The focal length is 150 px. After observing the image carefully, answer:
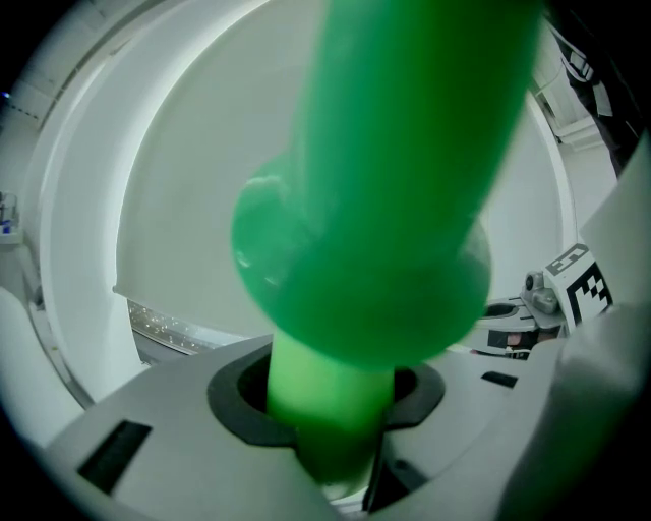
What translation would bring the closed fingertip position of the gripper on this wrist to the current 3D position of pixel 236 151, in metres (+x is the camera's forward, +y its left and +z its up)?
(0.105, 0.165, 0.245)

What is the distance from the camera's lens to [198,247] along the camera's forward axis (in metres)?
0.222

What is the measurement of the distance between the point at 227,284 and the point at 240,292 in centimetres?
2.7

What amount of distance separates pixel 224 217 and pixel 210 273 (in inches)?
3.90

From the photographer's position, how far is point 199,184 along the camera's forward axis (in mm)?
213

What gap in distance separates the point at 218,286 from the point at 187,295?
7.5cm

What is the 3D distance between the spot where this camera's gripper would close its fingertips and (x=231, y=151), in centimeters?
32.0

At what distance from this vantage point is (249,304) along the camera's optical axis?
239 mm

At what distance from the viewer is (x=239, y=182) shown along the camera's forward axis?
0.726 feet

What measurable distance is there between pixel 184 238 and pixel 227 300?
0.454 feet

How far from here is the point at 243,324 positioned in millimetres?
240

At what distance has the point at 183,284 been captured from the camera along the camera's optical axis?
0.223m

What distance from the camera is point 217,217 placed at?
0.222m

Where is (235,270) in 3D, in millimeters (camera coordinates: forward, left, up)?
(232, 149, -18)

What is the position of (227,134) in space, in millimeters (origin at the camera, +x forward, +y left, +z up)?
(209, 183, 232)

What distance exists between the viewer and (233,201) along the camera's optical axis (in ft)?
0.732

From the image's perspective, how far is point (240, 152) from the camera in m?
0.216

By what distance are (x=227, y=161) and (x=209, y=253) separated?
6.51 inches

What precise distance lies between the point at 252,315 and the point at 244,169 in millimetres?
251

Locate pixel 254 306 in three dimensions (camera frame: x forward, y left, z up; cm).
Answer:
(24.1, 12.0, -8.0)
